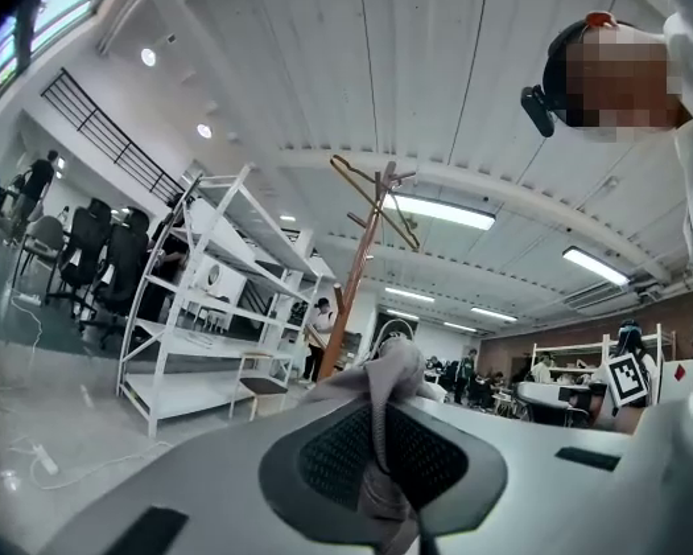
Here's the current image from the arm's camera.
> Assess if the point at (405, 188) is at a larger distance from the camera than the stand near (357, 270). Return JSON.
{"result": true}
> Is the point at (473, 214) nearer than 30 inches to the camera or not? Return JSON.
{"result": false}
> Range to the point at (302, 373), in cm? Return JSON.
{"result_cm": 319.3}
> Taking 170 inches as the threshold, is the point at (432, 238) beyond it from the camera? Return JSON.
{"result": false}
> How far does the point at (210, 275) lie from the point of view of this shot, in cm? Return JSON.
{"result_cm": 473.9}
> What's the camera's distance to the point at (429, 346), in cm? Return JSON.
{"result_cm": 471.0}
